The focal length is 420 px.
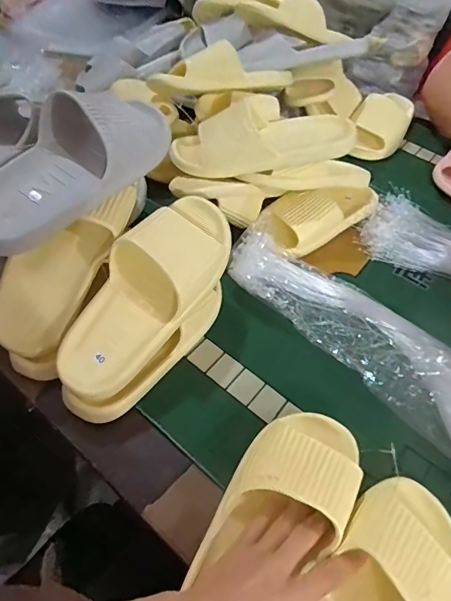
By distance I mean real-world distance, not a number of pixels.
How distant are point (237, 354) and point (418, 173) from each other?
0.58 m

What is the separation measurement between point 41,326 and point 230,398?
0.23 metres

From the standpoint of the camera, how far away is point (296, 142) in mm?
593

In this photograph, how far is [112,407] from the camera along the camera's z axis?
0.43 metres

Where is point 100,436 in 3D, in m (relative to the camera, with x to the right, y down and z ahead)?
(-0.134, 0.145, 0.439)

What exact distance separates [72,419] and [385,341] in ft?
1.27

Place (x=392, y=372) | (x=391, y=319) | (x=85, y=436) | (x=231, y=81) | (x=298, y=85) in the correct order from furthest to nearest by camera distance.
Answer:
1. (x=298, y=85)
2. (x=231, y=81)
3. (x=391, y=319)
4. (x=392, y=372)
5. (x=85, y=436)

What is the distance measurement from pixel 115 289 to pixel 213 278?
0.11 m

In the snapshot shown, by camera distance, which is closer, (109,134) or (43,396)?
(109,134)

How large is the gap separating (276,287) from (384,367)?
0.16m

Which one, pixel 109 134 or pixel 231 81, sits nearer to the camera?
pixel 109 134

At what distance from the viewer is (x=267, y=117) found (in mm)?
657

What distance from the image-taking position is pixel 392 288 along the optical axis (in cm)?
64.0

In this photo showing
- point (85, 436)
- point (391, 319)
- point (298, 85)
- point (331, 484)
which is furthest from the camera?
point (298, 85)

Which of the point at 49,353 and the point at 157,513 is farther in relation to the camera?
the point at 49,353

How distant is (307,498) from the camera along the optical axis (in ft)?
1.19

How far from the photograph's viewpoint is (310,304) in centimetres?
55.4

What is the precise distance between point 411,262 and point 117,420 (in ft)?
1.62

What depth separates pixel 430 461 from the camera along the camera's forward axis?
0.47m

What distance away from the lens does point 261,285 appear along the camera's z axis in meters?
0.54

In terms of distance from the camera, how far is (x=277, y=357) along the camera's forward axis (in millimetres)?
523

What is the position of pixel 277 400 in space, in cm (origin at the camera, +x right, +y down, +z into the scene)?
(5.9, 11.6, 49.0)

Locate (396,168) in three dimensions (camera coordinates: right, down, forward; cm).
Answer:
(33.6, -26.0, 84.0)
